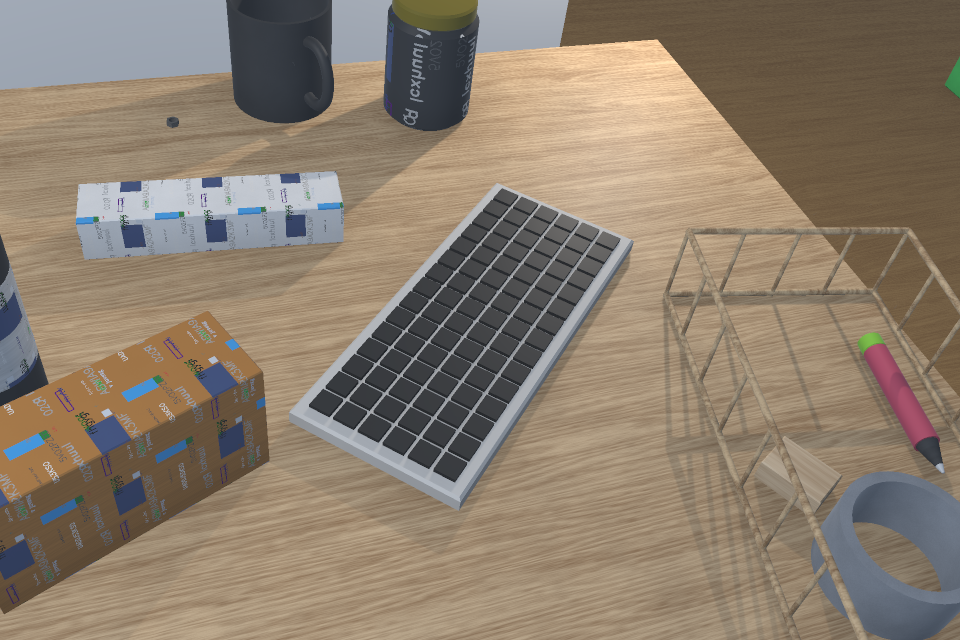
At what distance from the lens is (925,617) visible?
55.4cm

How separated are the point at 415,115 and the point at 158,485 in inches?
17.51

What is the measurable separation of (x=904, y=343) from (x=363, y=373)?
1.406ft

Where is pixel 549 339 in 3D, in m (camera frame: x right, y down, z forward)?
(0.051, 0.014, 0.694)

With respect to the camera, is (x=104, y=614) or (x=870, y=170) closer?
(x=104, y=614)

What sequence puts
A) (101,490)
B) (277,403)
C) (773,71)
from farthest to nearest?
(773,71) → (277,403) → (101,490)

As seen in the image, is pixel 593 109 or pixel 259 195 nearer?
pixel 259 195

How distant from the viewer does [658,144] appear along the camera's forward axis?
915 millimetres

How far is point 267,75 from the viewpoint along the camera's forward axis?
832 millimetres

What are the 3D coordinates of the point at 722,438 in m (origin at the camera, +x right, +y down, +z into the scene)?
(0.169, 0.083, 0.663)

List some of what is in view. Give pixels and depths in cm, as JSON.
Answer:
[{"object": "box", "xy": [208, 214], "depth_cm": 71.5}, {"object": "marker", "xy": [901, 398], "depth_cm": 69.6}]

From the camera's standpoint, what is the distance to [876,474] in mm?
603

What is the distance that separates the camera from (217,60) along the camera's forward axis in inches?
46.17

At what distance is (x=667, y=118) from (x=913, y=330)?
1188mm

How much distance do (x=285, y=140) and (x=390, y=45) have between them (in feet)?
0.413

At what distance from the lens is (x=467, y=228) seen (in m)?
0.770

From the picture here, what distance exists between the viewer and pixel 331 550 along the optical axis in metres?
0.575

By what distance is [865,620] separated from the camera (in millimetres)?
574
